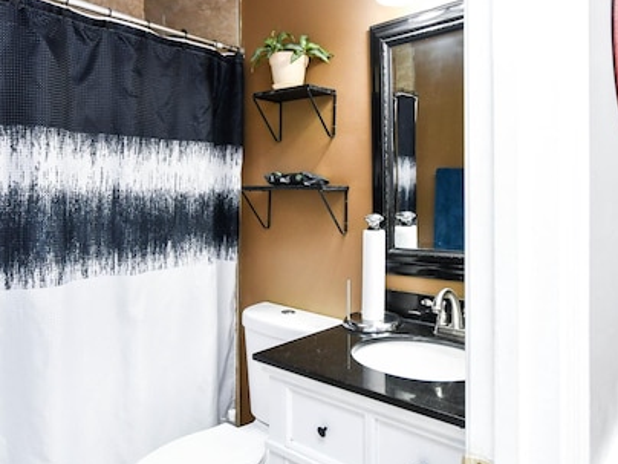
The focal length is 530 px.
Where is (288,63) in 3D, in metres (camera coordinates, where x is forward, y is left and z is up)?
(1.97, 0.07, 0.61)

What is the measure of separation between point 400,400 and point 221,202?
142 cm

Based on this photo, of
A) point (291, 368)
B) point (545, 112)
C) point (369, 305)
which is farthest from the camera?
point (369, 305)

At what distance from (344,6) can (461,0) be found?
1.60 feet

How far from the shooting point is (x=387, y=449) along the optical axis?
1.13 metres

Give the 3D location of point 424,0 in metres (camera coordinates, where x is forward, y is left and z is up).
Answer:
(1.70, -0.37, 0.74)

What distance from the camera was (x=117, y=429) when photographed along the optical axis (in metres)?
1.96

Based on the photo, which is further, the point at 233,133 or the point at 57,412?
the point at 233,133

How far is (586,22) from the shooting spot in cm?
63

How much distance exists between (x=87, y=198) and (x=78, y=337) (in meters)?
0.47

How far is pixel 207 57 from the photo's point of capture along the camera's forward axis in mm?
2196

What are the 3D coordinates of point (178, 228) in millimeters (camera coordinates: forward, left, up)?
(2126, 504, 10)

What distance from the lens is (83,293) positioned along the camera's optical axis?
73.3 inches

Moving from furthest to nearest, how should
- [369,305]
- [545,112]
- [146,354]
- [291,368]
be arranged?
[146,354] > [369,305] > [291,368] > [545,112]

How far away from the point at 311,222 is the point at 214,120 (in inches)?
23.7

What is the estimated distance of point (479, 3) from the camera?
0.62 meters

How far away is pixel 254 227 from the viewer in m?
2.33

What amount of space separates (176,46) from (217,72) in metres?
0.20

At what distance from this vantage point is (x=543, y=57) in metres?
0.57

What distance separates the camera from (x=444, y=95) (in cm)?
168

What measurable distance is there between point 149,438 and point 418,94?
5.24 ft

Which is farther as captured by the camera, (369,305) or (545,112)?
(369,305)
